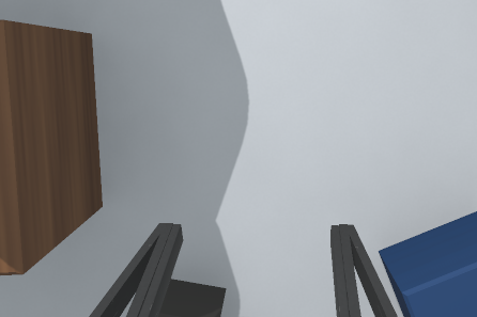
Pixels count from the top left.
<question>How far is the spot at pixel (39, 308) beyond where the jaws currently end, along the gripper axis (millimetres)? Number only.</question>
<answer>27</answer>
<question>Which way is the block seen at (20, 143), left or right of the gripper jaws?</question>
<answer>left</answer>
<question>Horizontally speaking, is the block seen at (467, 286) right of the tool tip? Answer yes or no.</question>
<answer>yes</answer>
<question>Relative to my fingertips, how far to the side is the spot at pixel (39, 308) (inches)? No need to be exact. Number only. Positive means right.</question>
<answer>-3</answer>
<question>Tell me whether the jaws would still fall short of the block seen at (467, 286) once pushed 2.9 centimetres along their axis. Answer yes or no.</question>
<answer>no</answer>
